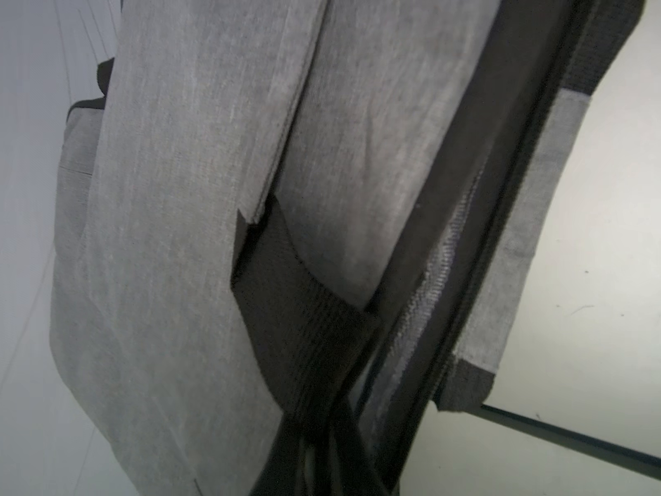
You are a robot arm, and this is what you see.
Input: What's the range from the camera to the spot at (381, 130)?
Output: 8.0 cm.
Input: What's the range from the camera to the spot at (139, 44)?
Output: 14.6 cm.
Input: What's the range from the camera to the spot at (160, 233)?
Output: 13.6 cm.
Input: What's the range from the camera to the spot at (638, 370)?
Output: 12.7 cm.
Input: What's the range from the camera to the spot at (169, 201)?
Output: 13.1 cm.
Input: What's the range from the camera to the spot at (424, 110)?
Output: 7.5 cm.
